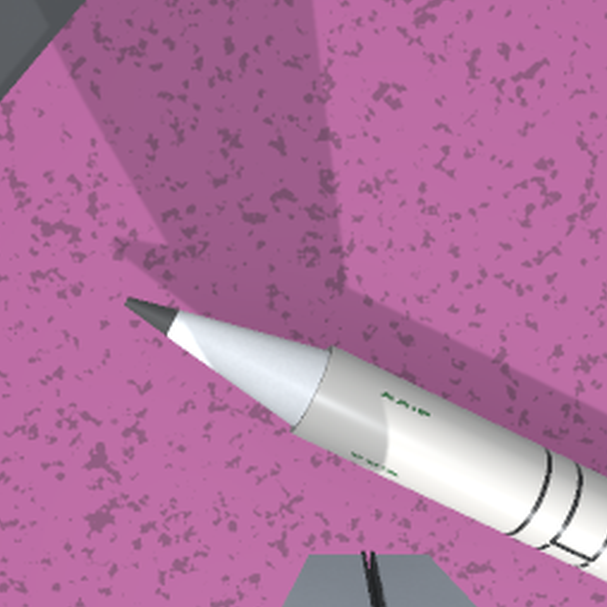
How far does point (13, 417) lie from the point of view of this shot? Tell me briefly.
Looks like 164 mm.
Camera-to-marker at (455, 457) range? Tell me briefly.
Close to 149 mm.
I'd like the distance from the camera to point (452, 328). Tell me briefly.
About 163 mm from the camera.
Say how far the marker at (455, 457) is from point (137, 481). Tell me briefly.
Around 58 mm.
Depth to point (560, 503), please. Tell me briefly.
Looks like 151 mm.
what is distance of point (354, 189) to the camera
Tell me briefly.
Somewhere near 159 mm.
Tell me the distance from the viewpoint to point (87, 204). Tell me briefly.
Looks like 158 mm.
